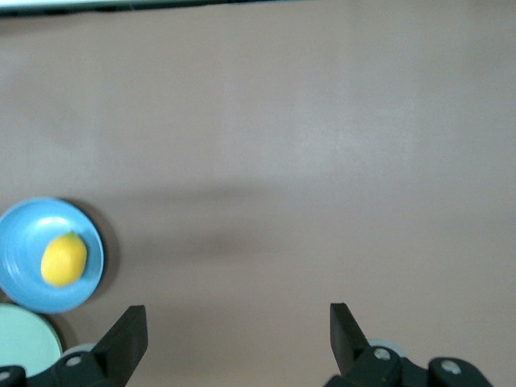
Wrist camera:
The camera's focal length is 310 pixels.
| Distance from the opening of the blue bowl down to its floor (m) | 0.015 metres |
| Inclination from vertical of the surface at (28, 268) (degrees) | 81 degrees |
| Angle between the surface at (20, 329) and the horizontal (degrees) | 2 degrees |
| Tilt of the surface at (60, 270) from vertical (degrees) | 72 degrees |
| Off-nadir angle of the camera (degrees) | 6 degrees |
